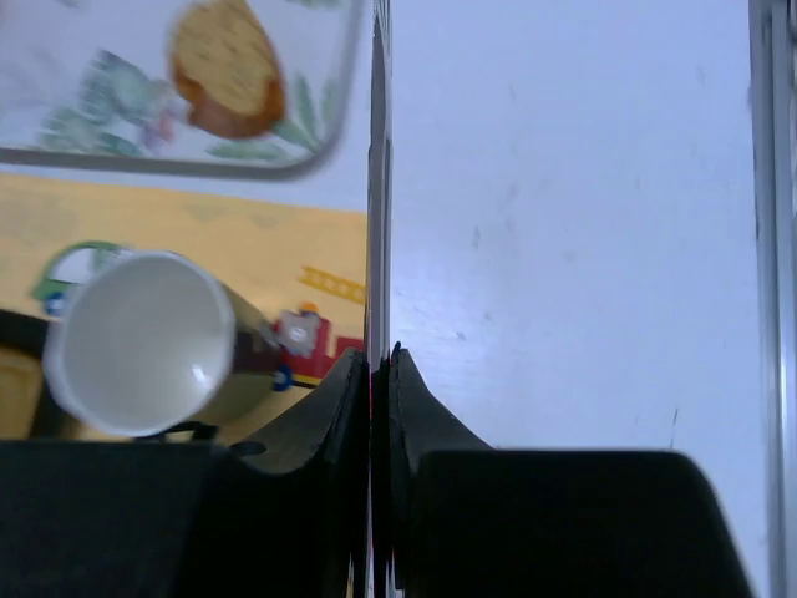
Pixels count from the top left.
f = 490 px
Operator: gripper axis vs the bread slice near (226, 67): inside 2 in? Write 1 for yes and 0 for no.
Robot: 0
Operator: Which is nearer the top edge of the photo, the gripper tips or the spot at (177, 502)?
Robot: The gripper tips are closer to the top edge than the spot at (177, 502).
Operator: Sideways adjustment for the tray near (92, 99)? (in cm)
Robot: 23.2 cm to the left, more or less.
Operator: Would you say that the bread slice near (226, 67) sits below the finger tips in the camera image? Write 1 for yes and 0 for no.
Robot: 0.
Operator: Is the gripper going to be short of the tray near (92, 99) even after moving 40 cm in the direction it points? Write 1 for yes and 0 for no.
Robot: 0
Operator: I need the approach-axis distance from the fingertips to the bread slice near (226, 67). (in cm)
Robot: 26.6 cm or so.
